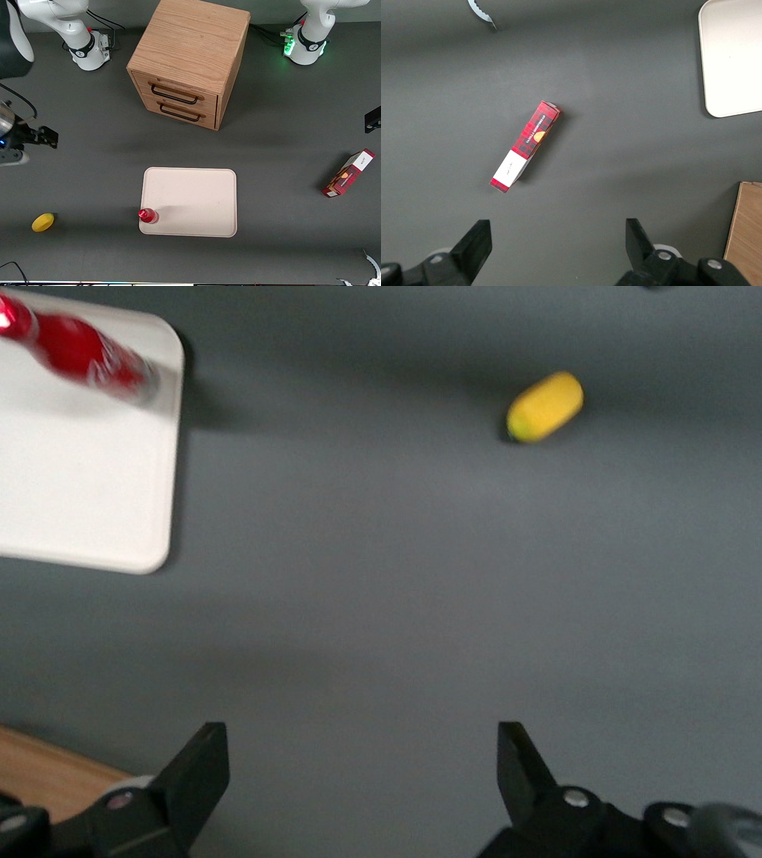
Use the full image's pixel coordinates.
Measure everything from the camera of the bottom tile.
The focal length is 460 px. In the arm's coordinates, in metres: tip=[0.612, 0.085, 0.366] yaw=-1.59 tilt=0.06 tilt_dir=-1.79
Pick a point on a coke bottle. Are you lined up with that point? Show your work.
Coke bottle: at (78, 352)
Spot straight below the gripper: (359, 573)
Error right in the picture ~ -0.217 m
Error up in the picture ~ 0.201 m
Picture right, in the arm's axes = (cos(yaw), sin(yaw)) = (cos(-1.59), sin(-1.59)) = (-0.019, -1.000)
Picture up, in the arm's axes = (-sin(yaw), cos(yaw)) = (1.000, -0.019)
Move = error right * picture right + error up * picture up = -0.217 * (-0.019, -1.000) + 0.201 * (1.000, -0.019) = (0.205, 0.213) m
New position = tip + move = (0.612, 0.085) + (0.205, 0.213) = (0.817, 0.298) m
Length of the move = sqrt(0.205**2 + 0.213**2) = 0.296 m
Lined up (within 0.02 m)? 0.296 >= 0.02, so no
